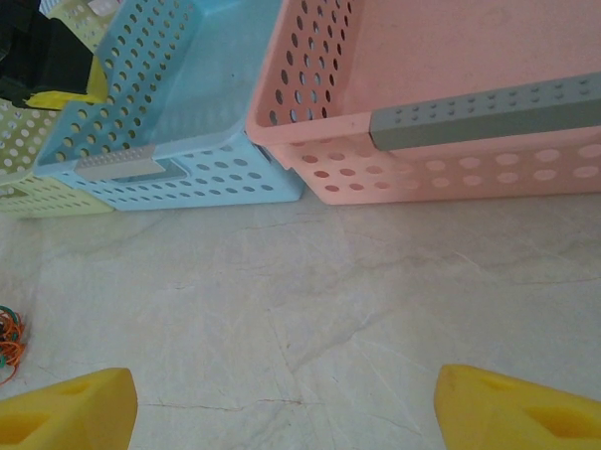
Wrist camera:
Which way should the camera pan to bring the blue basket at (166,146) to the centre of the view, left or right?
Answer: left
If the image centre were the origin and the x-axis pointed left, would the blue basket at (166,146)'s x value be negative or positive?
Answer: positive
